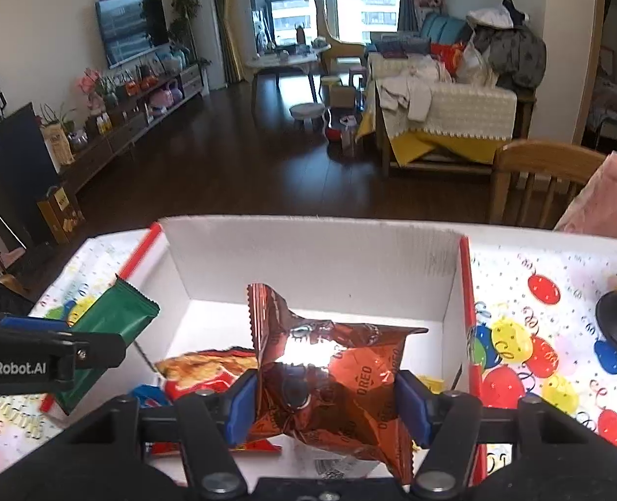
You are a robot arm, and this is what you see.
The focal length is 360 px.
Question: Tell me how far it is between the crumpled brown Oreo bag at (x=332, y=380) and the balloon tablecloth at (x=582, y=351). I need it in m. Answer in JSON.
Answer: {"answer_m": 0.309}

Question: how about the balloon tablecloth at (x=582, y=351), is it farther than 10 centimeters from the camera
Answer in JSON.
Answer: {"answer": true}

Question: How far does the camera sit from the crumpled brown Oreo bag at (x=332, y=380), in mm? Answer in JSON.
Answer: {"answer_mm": 126}

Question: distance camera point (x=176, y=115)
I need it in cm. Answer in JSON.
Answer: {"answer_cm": 351.2}

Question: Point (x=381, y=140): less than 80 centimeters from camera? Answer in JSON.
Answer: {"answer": false}

